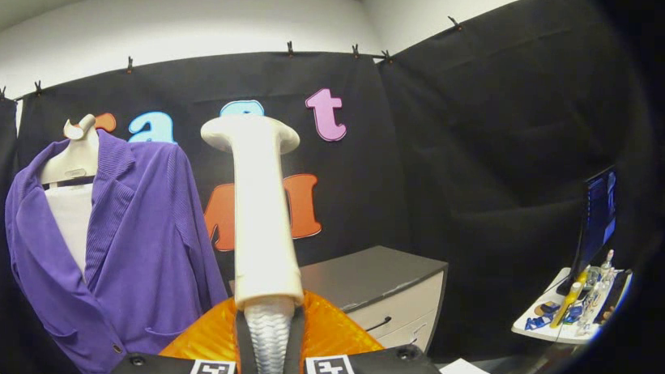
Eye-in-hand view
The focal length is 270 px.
range the purple jacket located at (127, 252) to the grey drawer cabinet located at (387, 290) (cm): 57.2
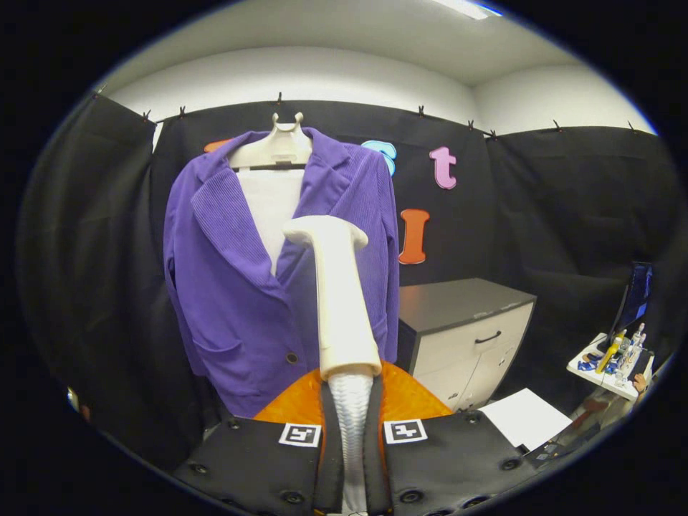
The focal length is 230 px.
range the purple jacket located at (233, 286) to the point at (167, 356) (cm): 93.0
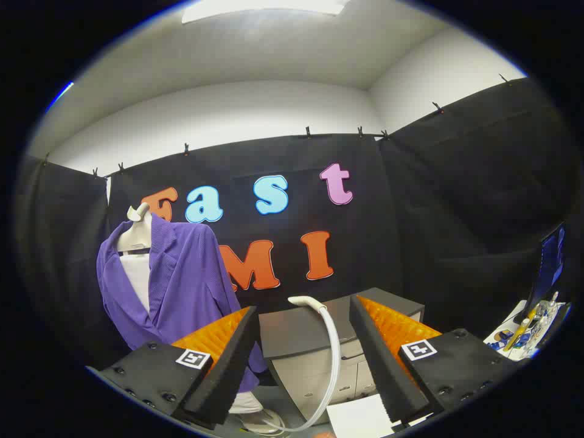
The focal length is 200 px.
range the purple jacket located at (182, 286) to the grey cabinet located at (304, 331) (cm): 41.2
